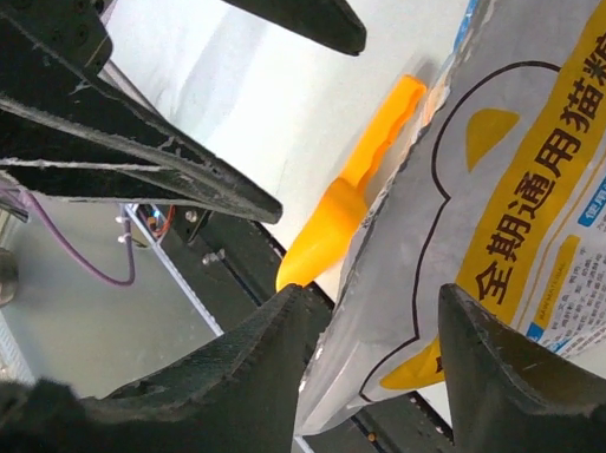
Input: Say whether the bag at (x=600, y=159) is less than 5 cm from the pincer tips. True or false?
Output: False.
Input: How much distance separates the camera from the scoop at (x=346, y=201)? A rough figure will do. Tell me briefly.
Output: The depth at the scoop at (x=346, y=201) is 44 cm.
Input: Does reaching the scoop at (x=346, y=201) mean moving the hand left or right? Answer in a sentence.
Output: Relative to the gripper, the scoop at (x=346, y=201) is on the left.
